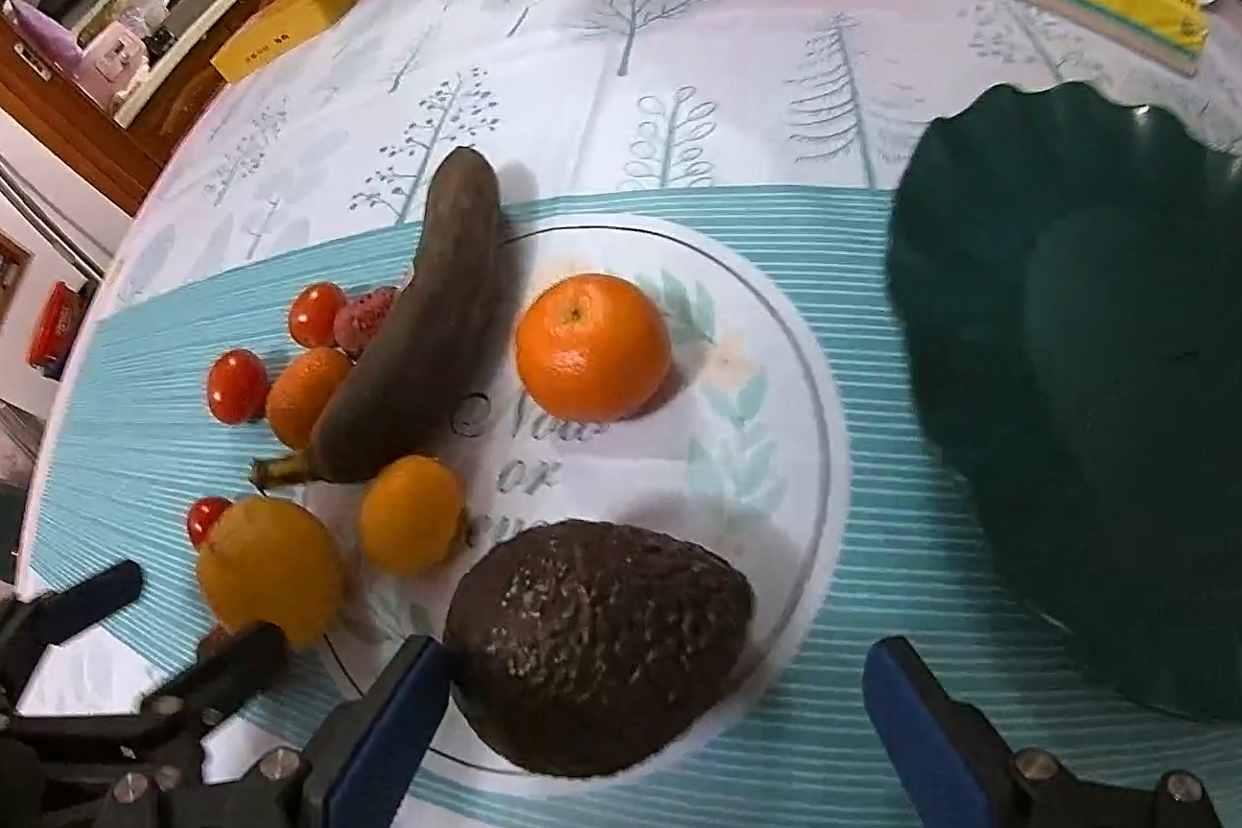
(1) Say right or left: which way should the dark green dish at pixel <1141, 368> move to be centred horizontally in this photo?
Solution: Left.
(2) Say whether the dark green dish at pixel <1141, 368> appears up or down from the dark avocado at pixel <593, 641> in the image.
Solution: Up.
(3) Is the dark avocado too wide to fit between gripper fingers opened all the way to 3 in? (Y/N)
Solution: N.
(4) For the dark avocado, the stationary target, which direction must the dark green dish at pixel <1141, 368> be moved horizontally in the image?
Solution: Left.
